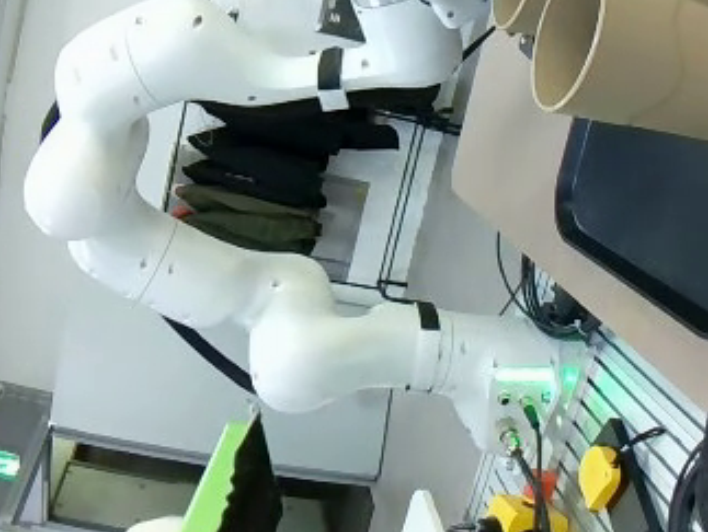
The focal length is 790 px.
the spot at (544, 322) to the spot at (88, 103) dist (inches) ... 23.8
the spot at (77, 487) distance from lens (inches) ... 199.0
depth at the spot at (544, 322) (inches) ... 38.8
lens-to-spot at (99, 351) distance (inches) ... 180.1
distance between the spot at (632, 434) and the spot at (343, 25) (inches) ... 144.5
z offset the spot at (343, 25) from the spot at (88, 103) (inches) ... 131.2
